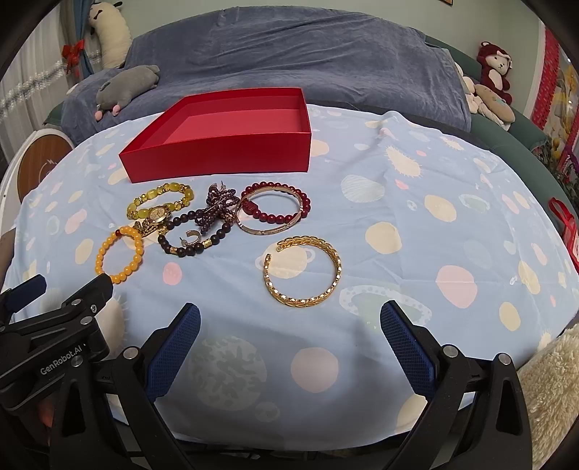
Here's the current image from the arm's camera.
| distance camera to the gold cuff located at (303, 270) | 17 centimetres |
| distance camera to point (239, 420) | 10 centimetres |
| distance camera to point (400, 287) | 16 centimetres |
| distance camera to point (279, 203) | 21 centimetres |
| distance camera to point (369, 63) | 89 centimetres |
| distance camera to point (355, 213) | 21 centimetres |
